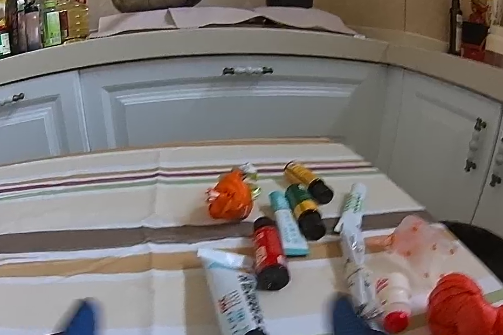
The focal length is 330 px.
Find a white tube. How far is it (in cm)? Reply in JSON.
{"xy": [230, 274], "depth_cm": 21.2}
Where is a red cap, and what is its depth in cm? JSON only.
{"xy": [395, 323], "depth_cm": 18.1}
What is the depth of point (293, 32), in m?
0.686
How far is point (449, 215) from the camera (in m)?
0.642
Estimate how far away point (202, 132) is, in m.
0.806
